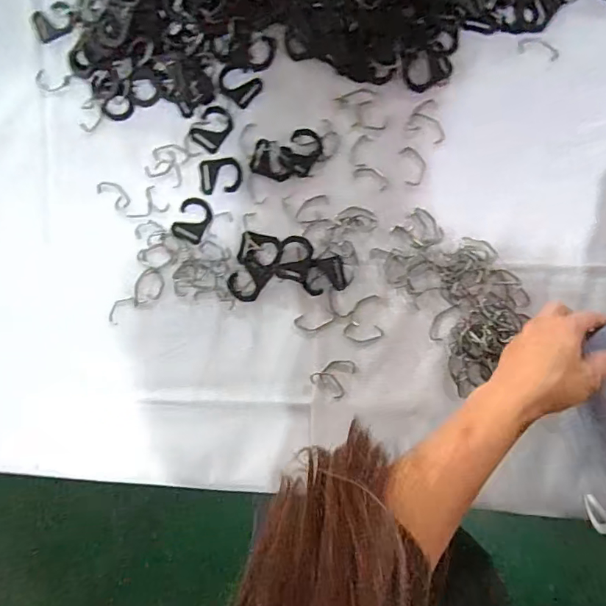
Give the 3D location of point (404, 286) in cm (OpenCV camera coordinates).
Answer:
(9.8, -1.6, 48.0)

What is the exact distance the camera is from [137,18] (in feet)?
1.583

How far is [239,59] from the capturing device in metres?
0.493

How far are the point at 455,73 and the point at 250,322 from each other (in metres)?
0.308

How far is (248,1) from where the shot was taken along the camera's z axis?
18.91 inches

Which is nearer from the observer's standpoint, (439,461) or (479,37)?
(439,461)

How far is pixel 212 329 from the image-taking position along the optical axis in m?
0.504

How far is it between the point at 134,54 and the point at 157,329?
0.909 feet

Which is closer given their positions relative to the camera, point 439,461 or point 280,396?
point 439,461

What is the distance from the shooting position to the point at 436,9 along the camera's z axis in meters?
0.453

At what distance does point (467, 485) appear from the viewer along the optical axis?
1.039 ft

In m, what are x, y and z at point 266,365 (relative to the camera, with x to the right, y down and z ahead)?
(-0.037, 0.063, 0.499)

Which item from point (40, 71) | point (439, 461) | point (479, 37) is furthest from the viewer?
point (40, 71)

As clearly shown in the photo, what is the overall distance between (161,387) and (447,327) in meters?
0.297

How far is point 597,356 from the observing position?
0.398m

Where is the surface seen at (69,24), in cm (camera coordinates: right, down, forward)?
(-24.2, -28.9, 51.4)

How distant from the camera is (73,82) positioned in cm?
51.6

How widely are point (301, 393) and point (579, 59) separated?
404 millimetres

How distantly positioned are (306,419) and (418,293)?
166mm

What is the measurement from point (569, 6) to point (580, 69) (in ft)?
0.187

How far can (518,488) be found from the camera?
18.83 inches

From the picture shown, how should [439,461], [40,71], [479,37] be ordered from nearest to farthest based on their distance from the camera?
[439,461] < [479,37] < [40,71]
